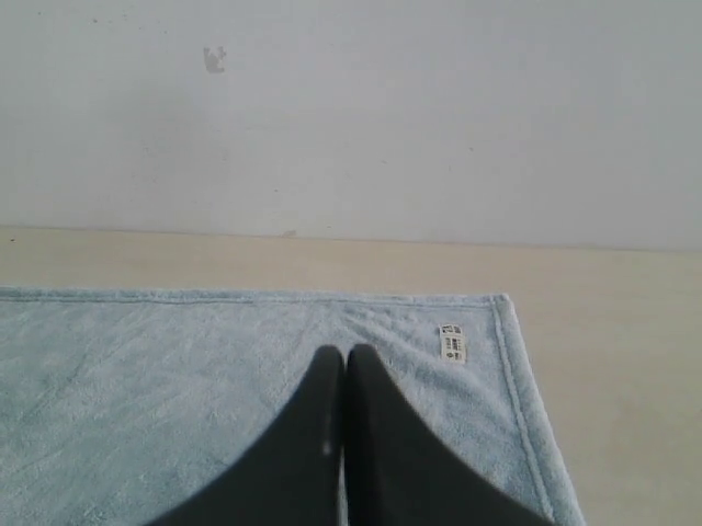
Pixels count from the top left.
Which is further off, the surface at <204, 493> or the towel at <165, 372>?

The towel at <165, 372> is deeper.

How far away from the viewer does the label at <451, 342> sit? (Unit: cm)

The depth is 49 cm.

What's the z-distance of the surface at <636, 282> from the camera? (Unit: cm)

Estimated at 58 cm.

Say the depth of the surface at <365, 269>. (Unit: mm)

Its depth is about 639 mm.

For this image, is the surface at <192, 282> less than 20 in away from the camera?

no

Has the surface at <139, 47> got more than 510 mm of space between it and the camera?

yes

